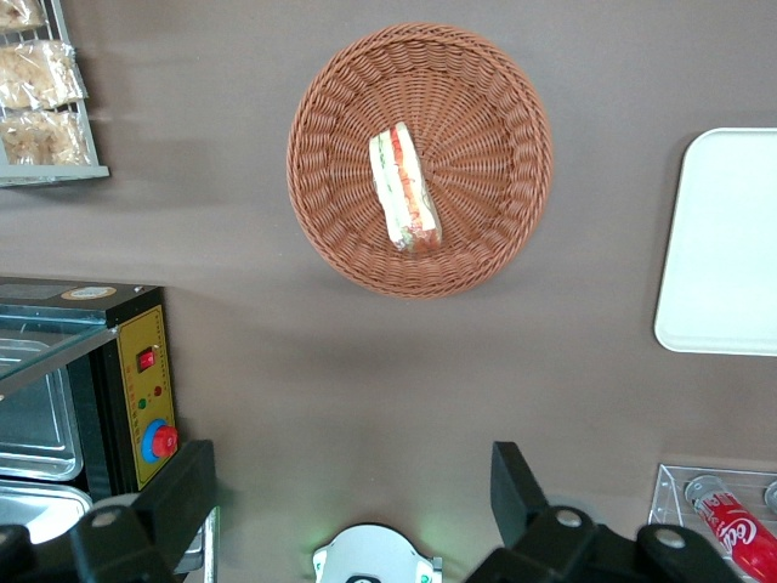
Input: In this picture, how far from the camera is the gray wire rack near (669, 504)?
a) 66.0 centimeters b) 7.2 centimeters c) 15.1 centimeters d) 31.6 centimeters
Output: a
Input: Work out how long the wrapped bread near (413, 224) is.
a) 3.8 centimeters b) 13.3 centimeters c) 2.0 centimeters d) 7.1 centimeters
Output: b
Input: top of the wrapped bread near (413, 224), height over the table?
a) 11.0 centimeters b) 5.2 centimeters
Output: a
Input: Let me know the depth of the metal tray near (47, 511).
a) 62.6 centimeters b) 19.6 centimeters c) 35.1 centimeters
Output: a
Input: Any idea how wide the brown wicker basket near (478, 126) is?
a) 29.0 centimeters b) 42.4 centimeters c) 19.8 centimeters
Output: a
